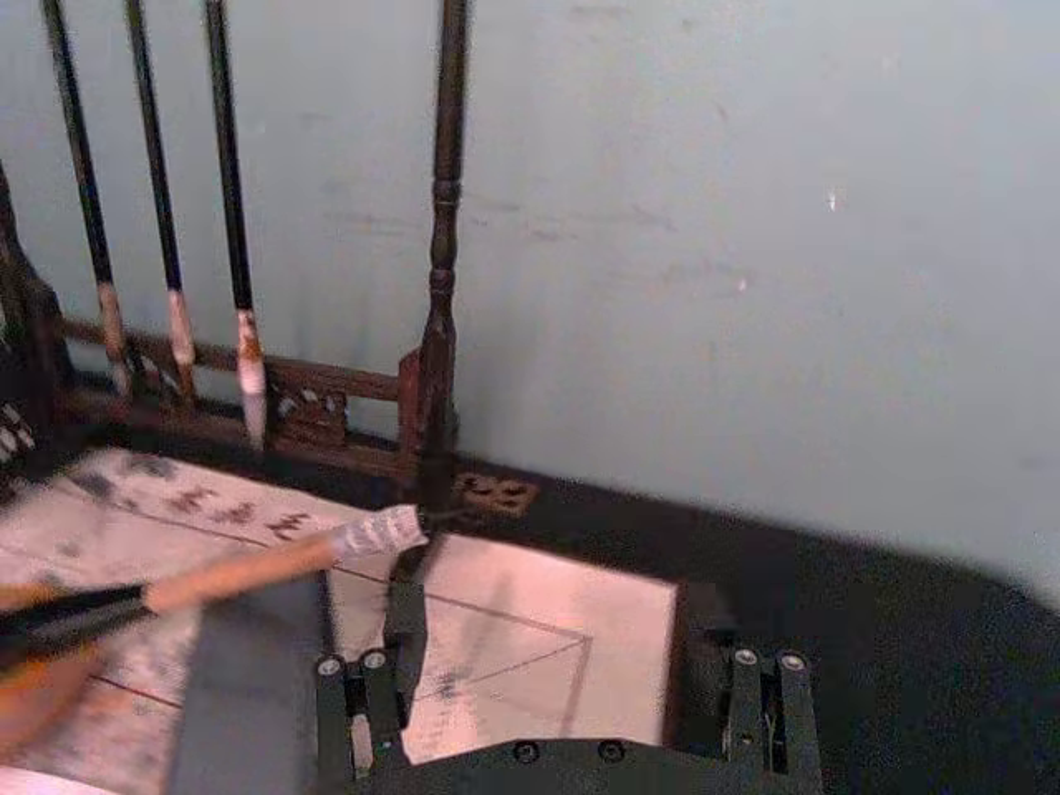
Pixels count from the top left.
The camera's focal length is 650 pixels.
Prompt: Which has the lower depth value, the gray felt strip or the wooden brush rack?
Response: The gray felt strip.

